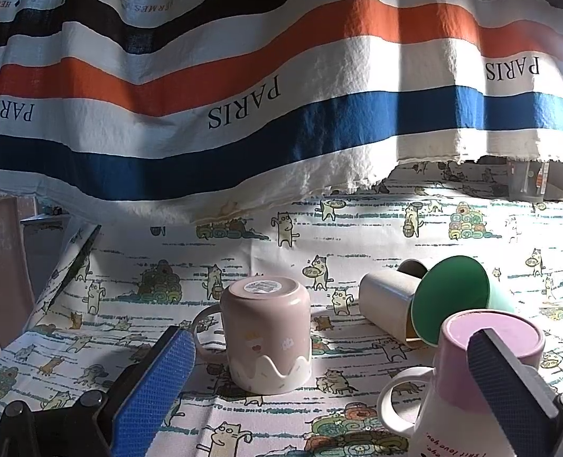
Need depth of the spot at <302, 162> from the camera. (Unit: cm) The depth is 37.0 centimetres.
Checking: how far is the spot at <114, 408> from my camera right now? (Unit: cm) The camera is 6.7 centimetres from the spot at <114, 408>.
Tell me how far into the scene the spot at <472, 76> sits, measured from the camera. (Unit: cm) It's 39.0 centimetres away.
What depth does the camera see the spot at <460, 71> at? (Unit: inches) 14.7 inches from the camera.
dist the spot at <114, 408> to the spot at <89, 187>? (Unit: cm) I'd say 42.0 centimetres.
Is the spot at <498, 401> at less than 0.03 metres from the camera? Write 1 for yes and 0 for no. 0
